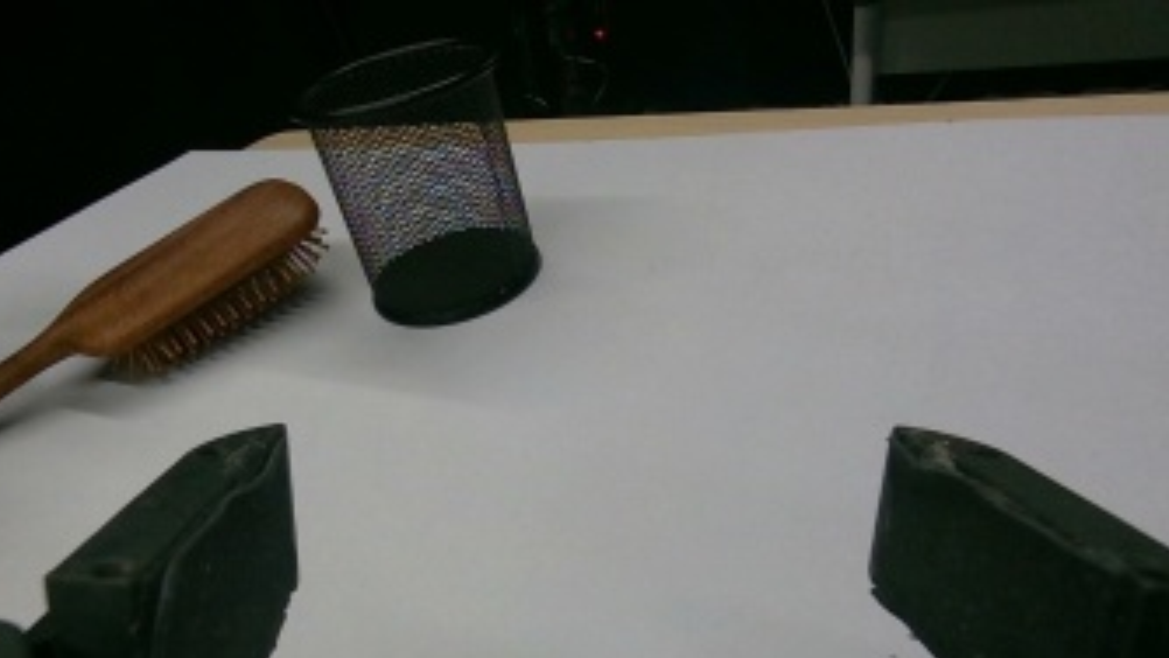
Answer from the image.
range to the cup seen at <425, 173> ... 297 mm.
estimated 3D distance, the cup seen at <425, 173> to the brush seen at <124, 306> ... 153 mm.
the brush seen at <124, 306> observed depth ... 339 mm.
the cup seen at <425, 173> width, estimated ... 75 mm.
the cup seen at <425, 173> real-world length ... 124 mm.
